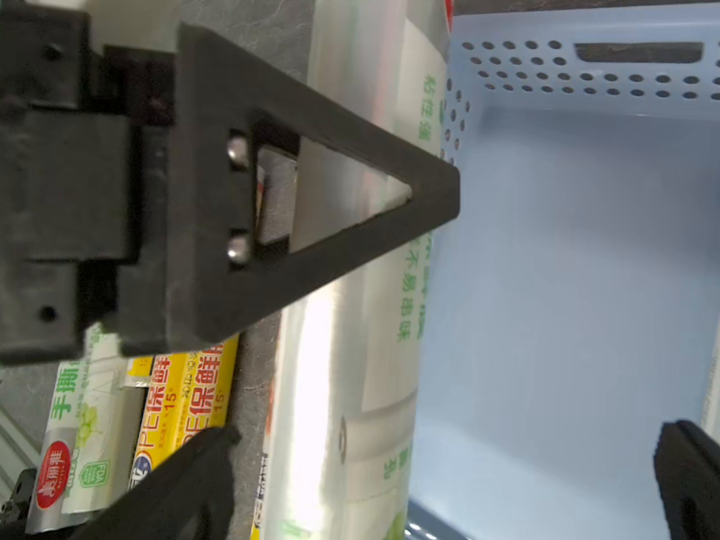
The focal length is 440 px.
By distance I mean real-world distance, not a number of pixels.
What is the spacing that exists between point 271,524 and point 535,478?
185mm

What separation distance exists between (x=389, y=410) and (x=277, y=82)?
3.67 inches

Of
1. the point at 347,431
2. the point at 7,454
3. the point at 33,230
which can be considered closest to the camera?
the point at 33,230

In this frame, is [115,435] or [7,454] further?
[7,454]

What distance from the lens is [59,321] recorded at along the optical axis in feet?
0.32

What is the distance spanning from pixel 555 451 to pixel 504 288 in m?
0.10

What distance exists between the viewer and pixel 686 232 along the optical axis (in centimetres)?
23.0

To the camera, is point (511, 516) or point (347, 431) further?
point (511, 516)

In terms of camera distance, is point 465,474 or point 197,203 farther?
point 465,474

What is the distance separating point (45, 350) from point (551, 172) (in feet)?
0.93

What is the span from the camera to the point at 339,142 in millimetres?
112

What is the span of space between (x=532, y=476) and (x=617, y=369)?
80 mm

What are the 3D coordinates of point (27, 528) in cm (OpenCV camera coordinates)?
(-28.8, 21.1, 48.5)

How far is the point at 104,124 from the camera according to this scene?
0.10m

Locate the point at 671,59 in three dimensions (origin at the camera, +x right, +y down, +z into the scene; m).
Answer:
(0.173, -0.109, 0.204)

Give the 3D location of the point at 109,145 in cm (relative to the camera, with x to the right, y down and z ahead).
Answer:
(-4.8, -2.4, 9.5)

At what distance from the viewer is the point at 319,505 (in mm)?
138

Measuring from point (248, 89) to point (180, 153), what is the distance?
20mm

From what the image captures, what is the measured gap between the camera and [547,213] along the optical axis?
0.28m

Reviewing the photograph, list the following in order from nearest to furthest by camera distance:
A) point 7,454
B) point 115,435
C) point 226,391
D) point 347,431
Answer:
1. point 347,431
2. point 226,391
3. point 115,435
4. point 7,454

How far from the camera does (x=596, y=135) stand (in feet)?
0.89

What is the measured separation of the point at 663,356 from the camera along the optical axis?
231mm

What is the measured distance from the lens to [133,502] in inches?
3.28
